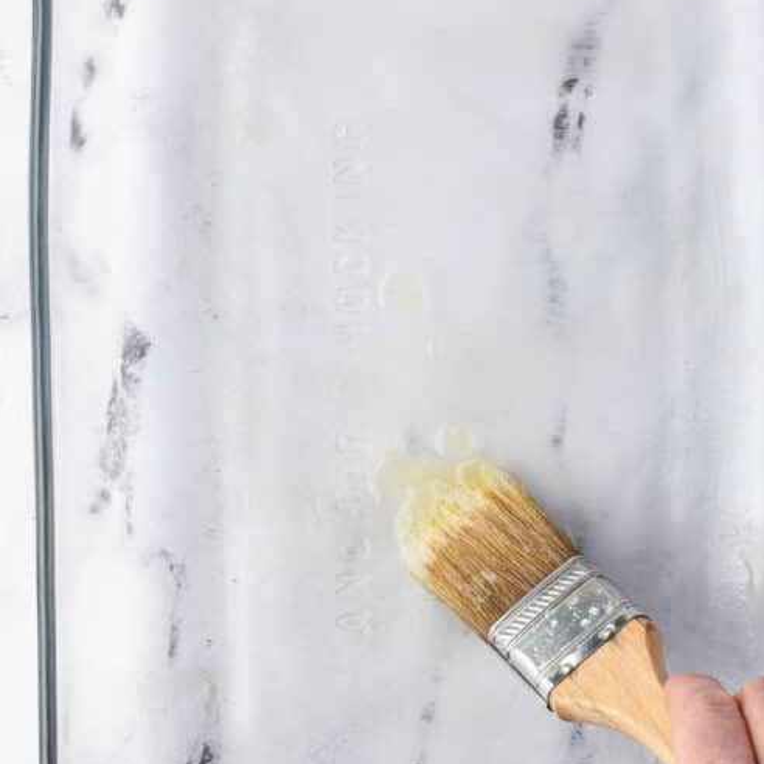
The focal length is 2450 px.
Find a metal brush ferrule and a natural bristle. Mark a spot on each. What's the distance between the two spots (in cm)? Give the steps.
Metal brush ferrule: at (561, 625), depth: about 65.1 cm
Natural bristle: at (477, 539), depth: about 67.7 cm
Gap across the image: about 3.0 cm
Depth gap = 67.7 - 65.1 = 2.6 cm
Total distance = sqrt(gap across the image^2 + depth gap^2) = sqrt(3.0^2 + 2.6^2) = 4.0 cm
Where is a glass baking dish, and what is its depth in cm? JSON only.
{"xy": [424, 263], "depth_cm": 69.3}
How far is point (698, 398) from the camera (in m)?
0.697
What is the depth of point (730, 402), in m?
0.697
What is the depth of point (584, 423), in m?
0.693
